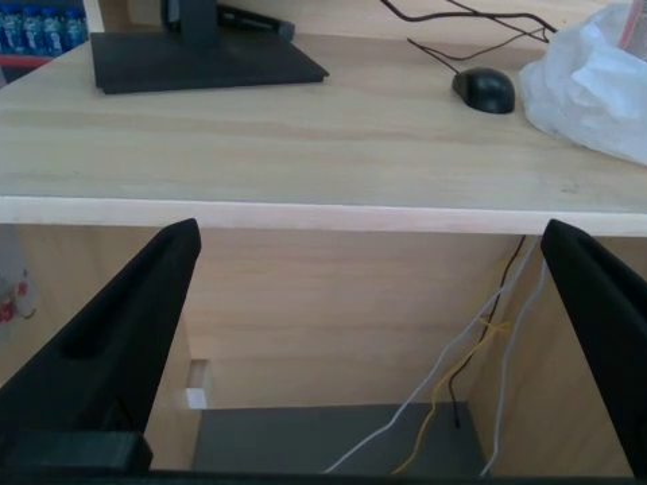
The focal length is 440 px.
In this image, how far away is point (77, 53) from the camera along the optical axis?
1.632 ft

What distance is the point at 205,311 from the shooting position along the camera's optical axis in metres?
0.961

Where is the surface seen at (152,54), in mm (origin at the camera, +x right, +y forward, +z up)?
(-177, 471, 195)

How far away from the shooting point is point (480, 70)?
45.6 centimetres

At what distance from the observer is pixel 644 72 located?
293 millimetres

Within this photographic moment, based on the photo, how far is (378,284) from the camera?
93.6 centimetres

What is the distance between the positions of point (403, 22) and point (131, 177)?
52.2 cm

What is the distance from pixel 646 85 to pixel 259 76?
0.328 metres

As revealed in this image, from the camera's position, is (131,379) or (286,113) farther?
(286,113)

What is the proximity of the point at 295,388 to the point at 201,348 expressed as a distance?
276mm

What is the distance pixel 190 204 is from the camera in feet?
0.868

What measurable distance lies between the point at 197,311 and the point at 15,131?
0.671 m

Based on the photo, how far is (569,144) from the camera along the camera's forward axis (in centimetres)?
38.0

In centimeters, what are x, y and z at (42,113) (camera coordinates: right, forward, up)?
(-22.2, 36.0, 10.2)

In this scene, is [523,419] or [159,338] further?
[523,419]

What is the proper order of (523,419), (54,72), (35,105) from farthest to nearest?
1. (523,419)
2. (54,72)
3. (35,105)

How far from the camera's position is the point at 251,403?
1180 mm

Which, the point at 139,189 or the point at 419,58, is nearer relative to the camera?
the point at 139,189

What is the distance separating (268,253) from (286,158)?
0.564 meters

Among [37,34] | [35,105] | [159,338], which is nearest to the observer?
[159,338]

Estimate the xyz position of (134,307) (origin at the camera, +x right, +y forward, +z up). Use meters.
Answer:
(-0.039, 0.094, -0.014)

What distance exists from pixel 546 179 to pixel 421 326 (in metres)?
0.744

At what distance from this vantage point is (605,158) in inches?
14.24
